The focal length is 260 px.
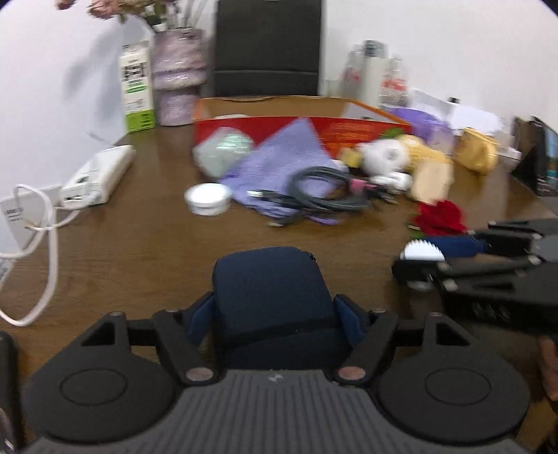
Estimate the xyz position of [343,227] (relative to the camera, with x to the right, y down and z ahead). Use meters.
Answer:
(0.063, -0.006, 0.241)

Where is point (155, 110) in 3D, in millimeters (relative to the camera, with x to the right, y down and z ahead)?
(-306, -310, 553)

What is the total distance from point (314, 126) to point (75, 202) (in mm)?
319

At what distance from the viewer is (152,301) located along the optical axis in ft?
0.538

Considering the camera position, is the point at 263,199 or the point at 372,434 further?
the point at 263,199

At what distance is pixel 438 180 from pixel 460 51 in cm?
79.7

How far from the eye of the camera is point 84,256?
194 mm

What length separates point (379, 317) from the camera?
92mm

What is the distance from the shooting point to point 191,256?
7.99 inches

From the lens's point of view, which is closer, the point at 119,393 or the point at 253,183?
the point at 119,393

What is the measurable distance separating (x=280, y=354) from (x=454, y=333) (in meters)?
0.072

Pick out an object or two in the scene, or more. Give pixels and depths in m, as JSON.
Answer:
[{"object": "yellow cup", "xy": [476, 155], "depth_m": 0.399}, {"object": "dark blue zip case", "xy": [270, 297], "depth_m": 0.124}, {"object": "vase", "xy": [178, 77], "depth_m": 0.471}, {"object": "power strip", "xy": [97, 174], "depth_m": 0.270}]

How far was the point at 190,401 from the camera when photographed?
0.156ft

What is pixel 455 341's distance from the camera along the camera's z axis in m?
0.071

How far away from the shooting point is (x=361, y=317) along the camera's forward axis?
0.329 ft

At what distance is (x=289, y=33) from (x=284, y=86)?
0.133 meters

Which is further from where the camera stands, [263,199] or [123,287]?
[263,199]

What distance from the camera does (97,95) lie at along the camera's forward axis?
0.536 m
